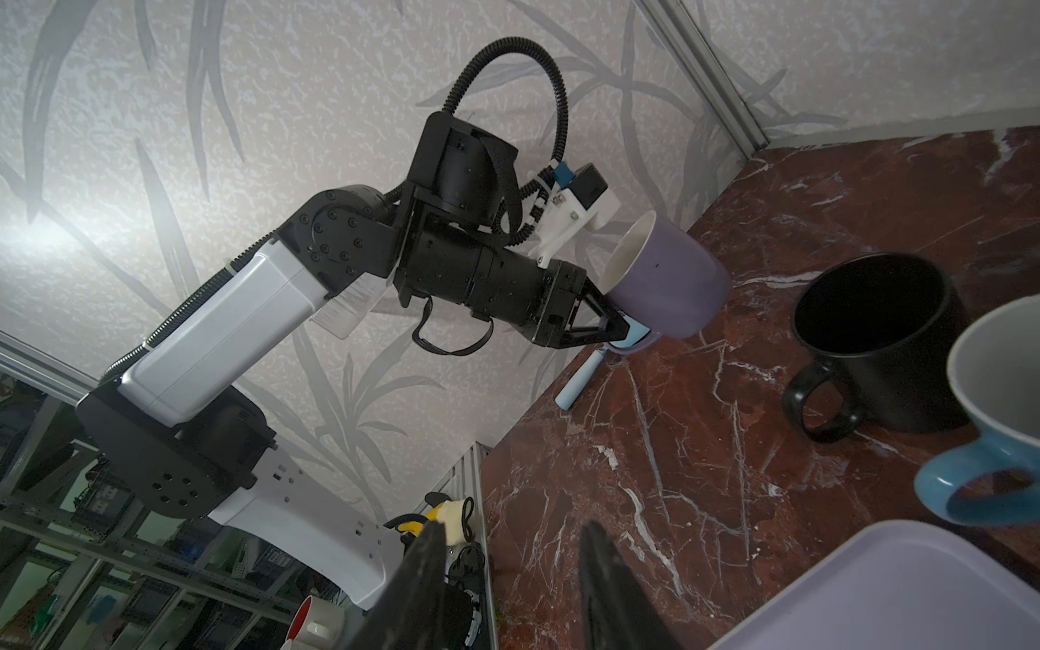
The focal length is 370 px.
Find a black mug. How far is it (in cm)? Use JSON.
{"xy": [879, 319], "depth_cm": 28.7}
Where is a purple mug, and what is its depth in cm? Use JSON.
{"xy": [666, 280], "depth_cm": 30.7}
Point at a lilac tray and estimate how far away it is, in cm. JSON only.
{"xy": [908, 587], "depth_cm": 22.2}
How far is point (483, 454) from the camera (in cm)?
74.8
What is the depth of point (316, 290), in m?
0.272
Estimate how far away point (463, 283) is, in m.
0.291
